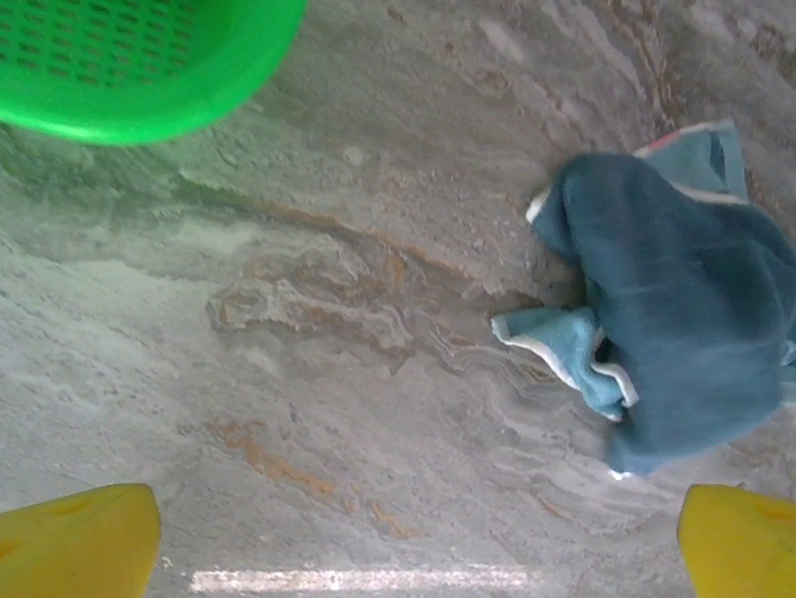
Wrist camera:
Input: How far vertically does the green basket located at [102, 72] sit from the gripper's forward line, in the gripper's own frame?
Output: Roughly 2.8 inches up.
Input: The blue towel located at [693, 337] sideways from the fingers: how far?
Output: I'd say 5.1 inches right.
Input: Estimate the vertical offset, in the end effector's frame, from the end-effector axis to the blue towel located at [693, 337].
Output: The gripper should go 1.6 inches down.
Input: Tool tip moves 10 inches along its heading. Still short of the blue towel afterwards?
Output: No.
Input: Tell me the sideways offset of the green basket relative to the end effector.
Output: 5.6 inches left, approximately.
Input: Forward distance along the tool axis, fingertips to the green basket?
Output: About 7.4 inches, forward only.
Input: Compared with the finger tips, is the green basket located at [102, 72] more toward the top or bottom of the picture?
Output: The green basket located at [102, 72] is closer to the top edge than the finger tips.
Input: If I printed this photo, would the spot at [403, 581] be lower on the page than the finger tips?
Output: Yes.
